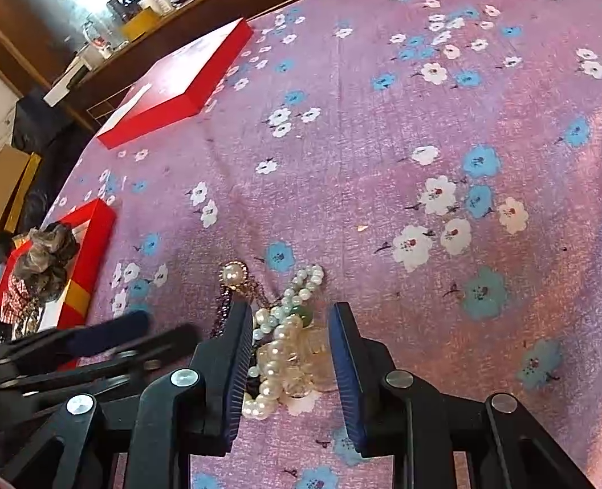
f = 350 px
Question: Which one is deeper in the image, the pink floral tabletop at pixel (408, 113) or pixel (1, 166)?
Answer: Pixel (1, 166).

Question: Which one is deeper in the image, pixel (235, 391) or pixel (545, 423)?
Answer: Pixel (545, 423).

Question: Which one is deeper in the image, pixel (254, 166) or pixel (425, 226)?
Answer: Pixel (254, 166).

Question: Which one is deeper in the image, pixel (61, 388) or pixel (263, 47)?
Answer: Pixel (263, 47).

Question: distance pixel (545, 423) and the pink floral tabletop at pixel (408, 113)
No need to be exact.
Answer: 9 in.

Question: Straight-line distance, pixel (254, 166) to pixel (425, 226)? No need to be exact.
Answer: 6 in.

